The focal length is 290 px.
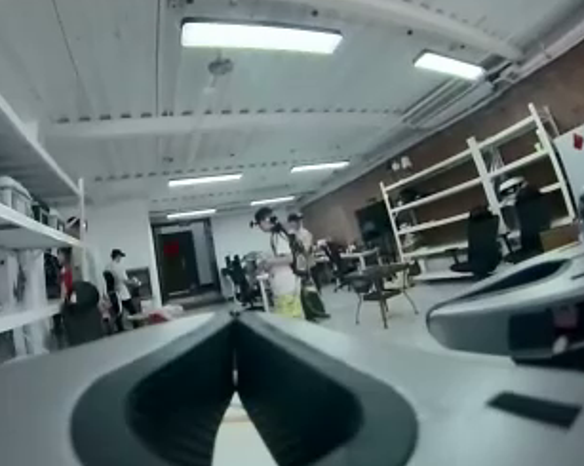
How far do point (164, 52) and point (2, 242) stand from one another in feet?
6.173

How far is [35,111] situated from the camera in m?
1.867

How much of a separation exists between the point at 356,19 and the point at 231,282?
16.244 feet

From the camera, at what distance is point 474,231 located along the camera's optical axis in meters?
3.654

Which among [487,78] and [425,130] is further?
[425,130]

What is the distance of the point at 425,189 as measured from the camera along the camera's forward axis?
487.7 centimetres

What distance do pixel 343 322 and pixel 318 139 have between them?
2.826 meters

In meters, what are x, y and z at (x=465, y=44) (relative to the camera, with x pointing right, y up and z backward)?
(2.130, 2.058, -2.733)

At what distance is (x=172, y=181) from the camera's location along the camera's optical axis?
4.009 meters

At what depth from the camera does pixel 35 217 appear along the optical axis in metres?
1.255

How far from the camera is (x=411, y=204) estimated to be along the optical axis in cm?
497.1

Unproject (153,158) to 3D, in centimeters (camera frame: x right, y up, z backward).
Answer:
(-204.0, 105.9, -379.1)

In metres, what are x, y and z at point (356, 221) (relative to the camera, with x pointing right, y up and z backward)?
(1.269, 0.206, -5.699)

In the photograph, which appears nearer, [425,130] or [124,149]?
[124,149]

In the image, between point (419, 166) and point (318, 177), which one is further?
point (318, 177)

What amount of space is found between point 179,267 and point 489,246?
510.3 centimetres

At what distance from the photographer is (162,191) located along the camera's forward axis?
4.675m

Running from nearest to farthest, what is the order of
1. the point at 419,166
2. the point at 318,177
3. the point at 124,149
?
the point at 124,149
the point at 419,166
the point at 318,177

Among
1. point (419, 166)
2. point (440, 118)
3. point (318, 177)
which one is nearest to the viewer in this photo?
point (440, 118)

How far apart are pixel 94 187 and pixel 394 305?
16.522 feet

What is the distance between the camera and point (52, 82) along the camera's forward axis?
1701mm

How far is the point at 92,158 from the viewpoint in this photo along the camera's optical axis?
3.261m

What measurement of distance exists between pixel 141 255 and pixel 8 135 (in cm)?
440.2
